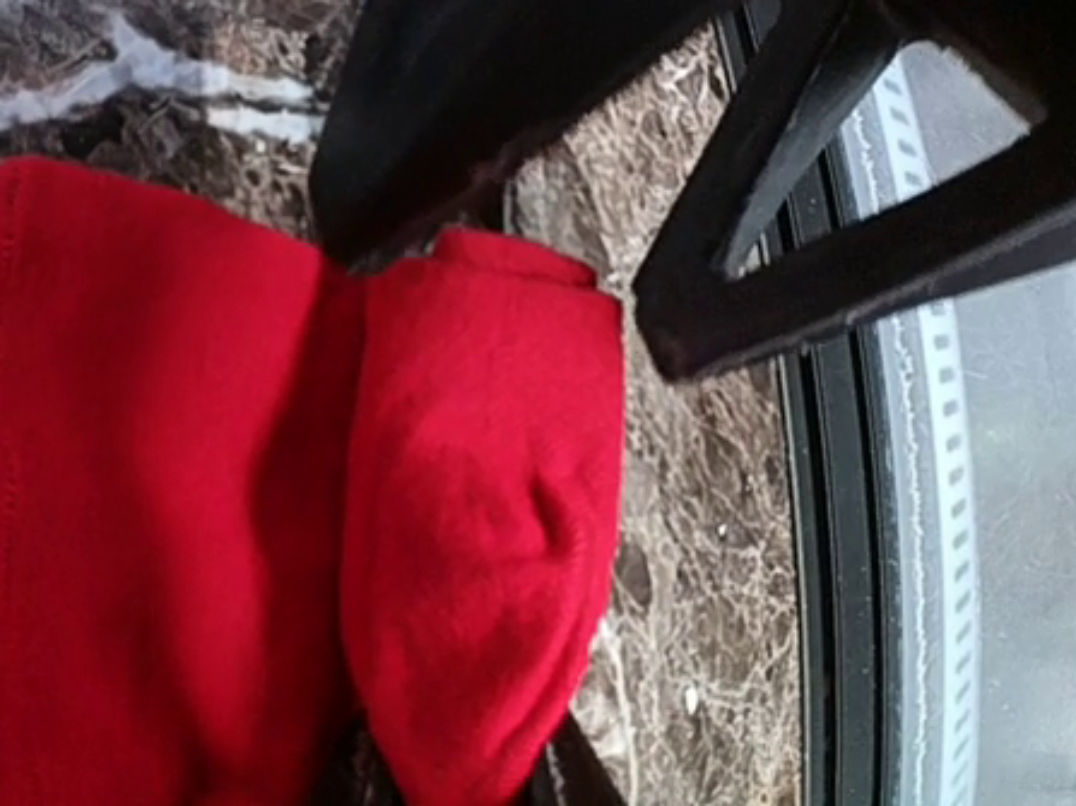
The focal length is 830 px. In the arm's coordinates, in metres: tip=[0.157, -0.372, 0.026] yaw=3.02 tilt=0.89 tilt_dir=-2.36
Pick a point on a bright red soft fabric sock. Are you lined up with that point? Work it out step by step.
Bright red soft fabric sock: pixel (107, 403)
Spot straight below the gripper: (392, 706)
Offset right in the picture: about -0.041 m
Offset up in the picture: about 0.038 m
Picture right, in the arm's axes = (cos(yaw), sin(yaw)) = (cos(3.02), sin(3.02)) = (-0.993, 0.121)
Picture up, in the arm's axes = (-sin(yaw), cos(yaw)) = (-0.121, -0.993)
Move = offset right * picture right + offset up * picture up = -0.041 * (-0.993, 0.121) + 0.038 * (-0.121, -0.993) = (0.036, -0.043) m
Target = tip + move = (0.157, -0.372) + (0.036, -0.043) = (0.193, -0.415) m
Distance to move = sqrt(0.036^2 + (-0.043)^2) = 0.056 m
Lined up (within 0.02 m)? 0.056 >= 0.02, so no
